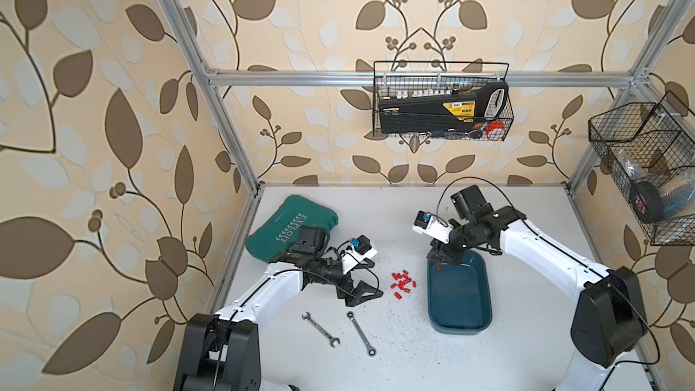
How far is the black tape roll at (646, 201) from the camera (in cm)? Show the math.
Edge pixels: (637, 182), (656, 220)
True size: about 8.5 cm
Size in the image = sqrt((656 - 637)^2 + (220 - 182)^2) = 42 px
Focal length: about 330 px
Distance from the camera = focal length * true size / size in the image = 330 * 8.5 / 42 = 66.8 cm
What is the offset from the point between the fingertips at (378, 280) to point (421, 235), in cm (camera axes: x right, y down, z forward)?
10.2, -11.4, -3.4
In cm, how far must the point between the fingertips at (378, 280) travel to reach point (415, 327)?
18.4
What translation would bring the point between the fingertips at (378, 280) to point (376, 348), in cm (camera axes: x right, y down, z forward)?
-0.8, 18.4, 4.5
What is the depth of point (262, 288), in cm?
54.4
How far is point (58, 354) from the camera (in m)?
0.550
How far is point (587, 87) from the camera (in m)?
0.973
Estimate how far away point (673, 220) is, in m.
0.636
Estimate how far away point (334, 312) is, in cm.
92.3
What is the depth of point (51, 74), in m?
0.542
